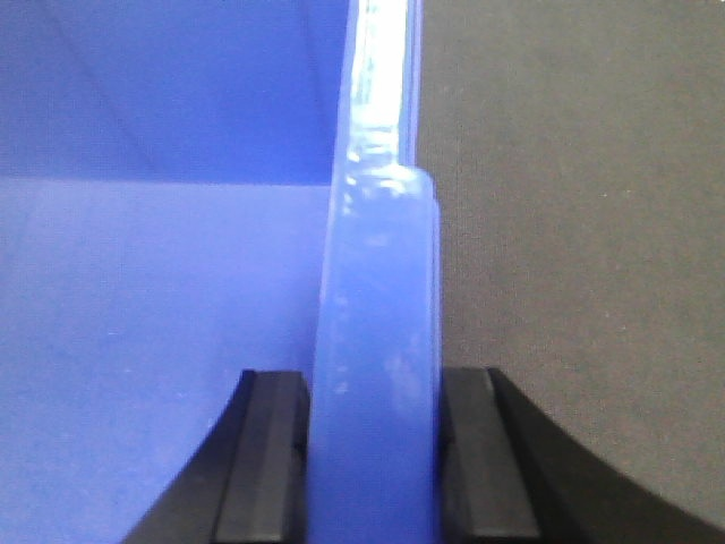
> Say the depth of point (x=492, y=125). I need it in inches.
21.2 in
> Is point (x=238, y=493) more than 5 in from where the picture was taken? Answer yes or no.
no
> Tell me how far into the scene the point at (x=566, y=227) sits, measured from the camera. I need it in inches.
18.5 in
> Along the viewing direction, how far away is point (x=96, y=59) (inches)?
9.7 in
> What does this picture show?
A close view of a smooth blue object with a rounded, shiny rim, with a dark gripper at the bottom edge and a plain grey-brown surface on the right.
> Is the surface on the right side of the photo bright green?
No, it's a dark grey-brown.
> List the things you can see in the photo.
Blue object with a rim, dark gripper, grey-brown surface
